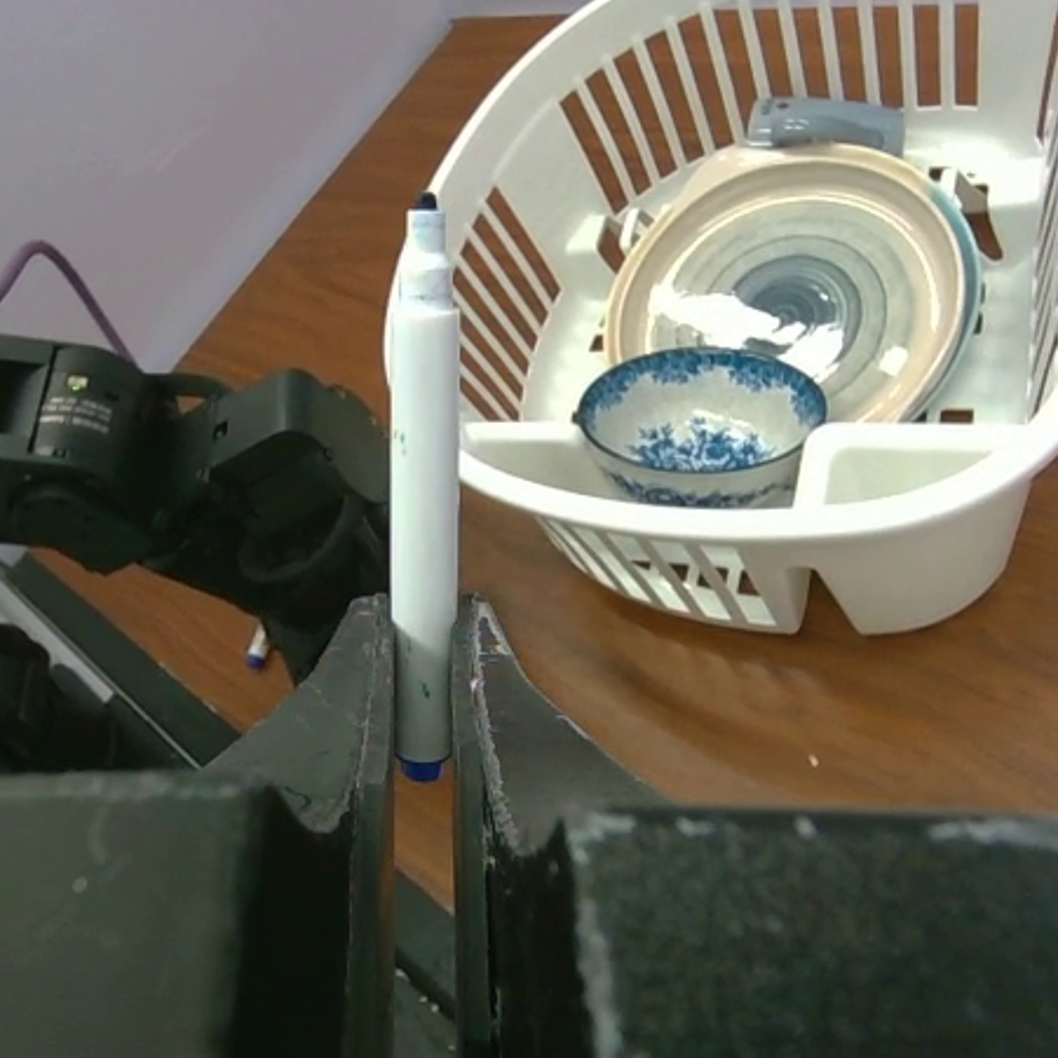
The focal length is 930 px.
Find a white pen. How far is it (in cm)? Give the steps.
Position in the image: (423, 329)
Edges: (424, 195), (424, 780)
Apparent size = 780 - 195 = 585 px
Real size ≈ 8.0 cm
Depth = focal length * real size / apparent size = 930 * 8.0 / 585 = 12.7 cm
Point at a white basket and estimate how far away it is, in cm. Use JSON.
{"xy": [901, 517], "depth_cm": 31.1}
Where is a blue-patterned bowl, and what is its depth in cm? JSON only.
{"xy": [688, 425], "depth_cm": 50.8}
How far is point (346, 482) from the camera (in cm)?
37.3
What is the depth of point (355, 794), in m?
0.077
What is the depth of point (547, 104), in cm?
58.4
